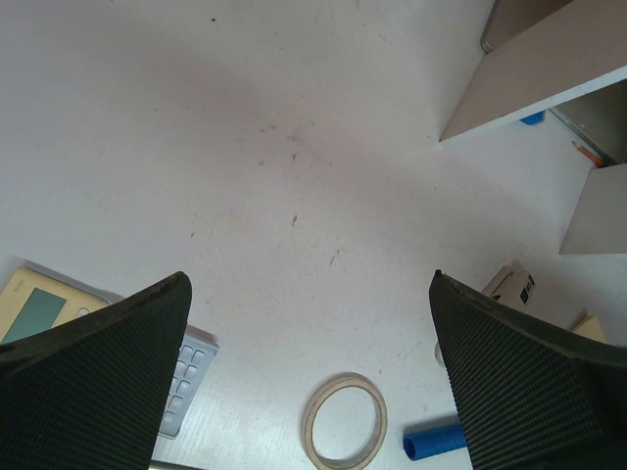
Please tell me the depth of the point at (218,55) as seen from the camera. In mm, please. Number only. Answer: 356
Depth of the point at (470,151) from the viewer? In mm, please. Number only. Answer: 473
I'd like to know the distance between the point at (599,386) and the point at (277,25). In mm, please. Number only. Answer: 403
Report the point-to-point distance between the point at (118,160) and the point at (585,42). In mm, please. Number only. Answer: 411
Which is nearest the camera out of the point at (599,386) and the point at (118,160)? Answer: point at (599,386)
